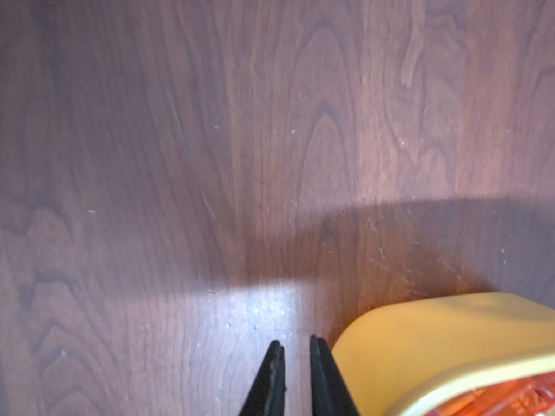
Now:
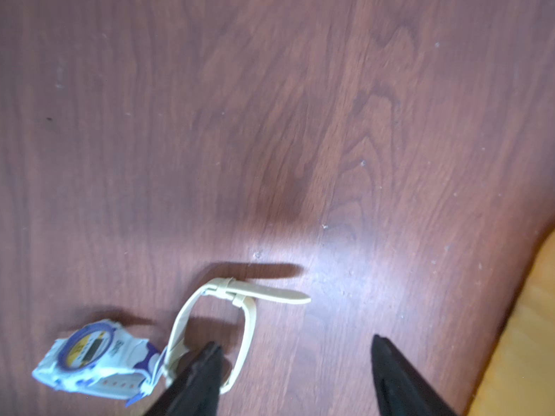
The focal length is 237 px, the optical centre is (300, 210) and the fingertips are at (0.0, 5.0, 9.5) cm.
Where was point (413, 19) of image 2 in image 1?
[48, 197]
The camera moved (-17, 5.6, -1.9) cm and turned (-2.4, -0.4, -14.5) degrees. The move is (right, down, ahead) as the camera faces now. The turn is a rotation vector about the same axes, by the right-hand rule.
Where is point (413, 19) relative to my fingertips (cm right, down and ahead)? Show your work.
In image 1: (48, 197)
Lens distortion: small
With the camera's turn undone = (48, 197) rotated by (2.4, 0.4, 14.5) degrees = (62, 125)
Disparity in x = 62 - 413 = -351 px
Pixels from centre = 62 - 300 = -238 px
Depth = (focal length · move right - pixels from centre · move ahead) / disparity = (237 · (-17) - (-238) · (-1.9)) / (-351) = (-4029 - 452.2) / (-351) = -4481.2 / (-351) = 12.8 cm
Right of the camera ≈ 6.1 cm
Down from the camera ≈ -9.7 cm
Offset = (right, down, depth) - fingertips = (6.1, -9.7, 12.8) - (0.0, 5.0, 9.5) = (6.1, -14.7, 3.3) cm
Between the fingers? no
